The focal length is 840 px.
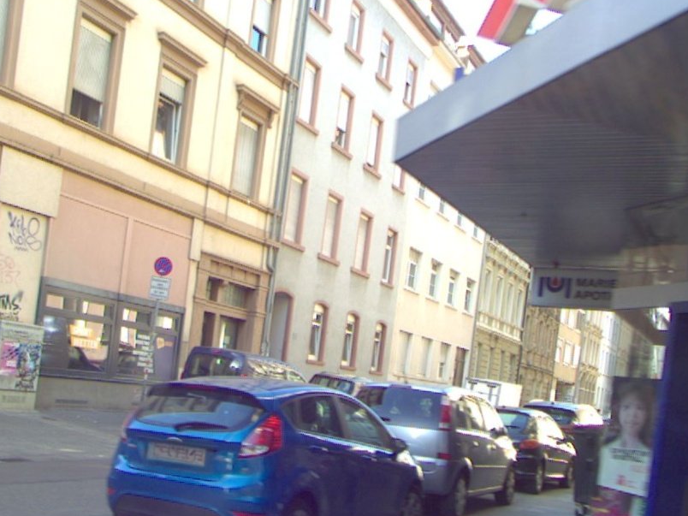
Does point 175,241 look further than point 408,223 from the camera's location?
No

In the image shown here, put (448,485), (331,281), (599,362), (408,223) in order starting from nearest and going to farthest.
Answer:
(448,485) < (331,281) < (408,223) < (599,362)

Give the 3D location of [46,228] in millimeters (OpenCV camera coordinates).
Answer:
(-6076, -587, 16896)

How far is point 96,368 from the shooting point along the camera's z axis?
18902 mm

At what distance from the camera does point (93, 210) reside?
18.1m

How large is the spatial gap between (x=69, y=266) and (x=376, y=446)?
11.5 m

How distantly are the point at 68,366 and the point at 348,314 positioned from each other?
45.9 ft

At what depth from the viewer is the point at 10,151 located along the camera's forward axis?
1588 cm

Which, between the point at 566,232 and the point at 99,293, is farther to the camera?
the point at 99,293

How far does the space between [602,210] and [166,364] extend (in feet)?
50.2

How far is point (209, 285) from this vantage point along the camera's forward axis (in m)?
23.0

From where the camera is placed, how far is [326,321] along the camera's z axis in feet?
94.3

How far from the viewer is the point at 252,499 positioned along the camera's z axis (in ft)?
19.5

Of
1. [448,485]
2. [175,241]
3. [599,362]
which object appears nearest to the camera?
[448,485]

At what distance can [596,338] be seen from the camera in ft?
247

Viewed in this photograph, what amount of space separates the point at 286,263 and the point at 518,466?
555 inches

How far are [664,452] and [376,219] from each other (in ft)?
85.1

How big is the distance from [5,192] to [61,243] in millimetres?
1786

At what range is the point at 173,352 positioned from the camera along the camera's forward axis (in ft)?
68.6

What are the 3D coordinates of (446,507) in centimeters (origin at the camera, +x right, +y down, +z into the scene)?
(122, 288, 1005)

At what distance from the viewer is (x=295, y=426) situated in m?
6.62

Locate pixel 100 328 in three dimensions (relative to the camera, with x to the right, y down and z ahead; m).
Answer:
(-5.61, 1.53, 18.96)

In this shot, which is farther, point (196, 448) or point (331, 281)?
point (331, 281)
